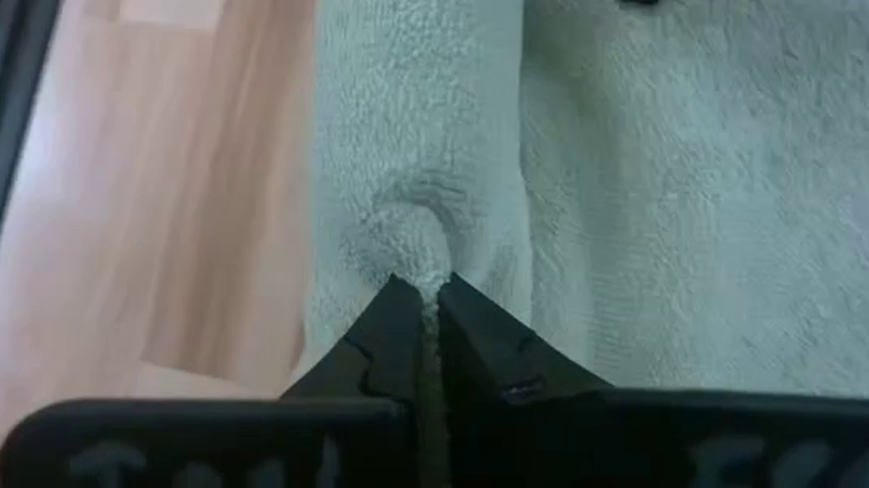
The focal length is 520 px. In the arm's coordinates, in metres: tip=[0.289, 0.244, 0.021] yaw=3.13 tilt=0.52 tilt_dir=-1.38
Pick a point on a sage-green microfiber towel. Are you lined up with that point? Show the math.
Sage-green microfiber towel: pixel (604, 154)
Spot straight below the gripper: (417, 288)
Gap right in the image ≈ 0.051 m
Gap up in the image ≈ 0.036 m
Image right, in the arm's axes = (cos(yaw), sin(yaw)) = (cos(3.13), sin(3.13)) = (-1.000, 0.012)
Image up, in the arm's axes = (-sin(yaw), cos(yaw)) = (-0.012, -1.000)
Move = gap right * image right + gap up * image up = 0.051 * (-1.000, 0.012) + 0.036 * (-0.012, -1.000) = (-0.051, -0.035) m
Target = tip + move = (0.289, 0.244) + (-0.051, -0.035) = (0.238, 0.209) m
Distance to move = sqrt((-0.051)^2 + (-0.035)^2) = 0.062 m
Lined up (within 0.02 m)? 0.062 >= 0.02, so no
